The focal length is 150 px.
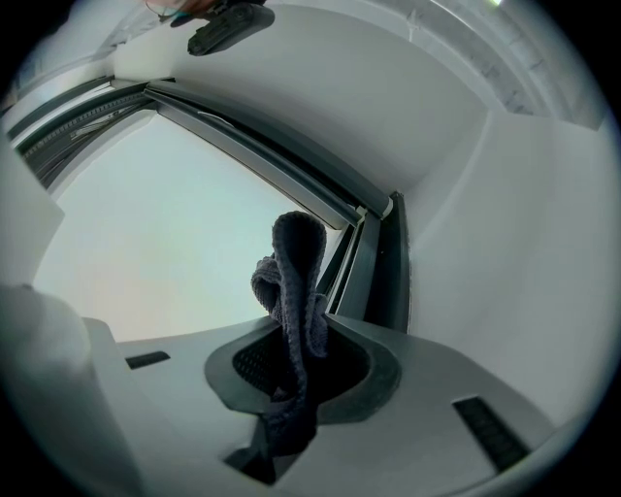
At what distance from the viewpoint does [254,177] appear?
299 mm

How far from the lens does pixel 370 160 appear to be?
27.8 centimetres

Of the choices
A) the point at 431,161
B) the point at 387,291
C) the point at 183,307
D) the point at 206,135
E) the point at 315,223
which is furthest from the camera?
the point at 206,135

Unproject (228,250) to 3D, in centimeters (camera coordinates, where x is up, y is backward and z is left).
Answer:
(-1.1, -23.0, 13.9)

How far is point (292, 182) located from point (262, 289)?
9.39 inches

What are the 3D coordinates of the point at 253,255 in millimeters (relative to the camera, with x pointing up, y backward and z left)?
(-19, -243, 97)

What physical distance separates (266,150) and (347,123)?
7.08 inches

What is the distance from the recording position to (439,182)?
0.603 ft

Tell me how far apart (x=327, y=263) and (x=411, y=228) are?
5.60 inches

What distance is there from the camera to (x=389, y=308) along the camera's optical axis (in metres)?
0.122

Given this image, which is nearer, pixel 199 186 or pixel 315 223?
pixel 315 223

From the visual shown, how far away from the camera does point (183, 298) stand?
0.174m

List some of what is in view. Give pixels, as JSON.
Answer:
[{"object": "cloth", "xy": [295, 291]}]

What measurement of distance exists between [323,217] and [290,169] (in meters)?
0.124

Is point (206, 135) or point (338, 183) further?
point (206, 135)

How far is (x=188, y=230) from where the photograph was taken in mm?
214

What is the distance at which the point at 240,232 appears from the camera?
0.814ft

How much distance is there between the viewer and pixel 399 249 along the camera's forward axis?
167 mm
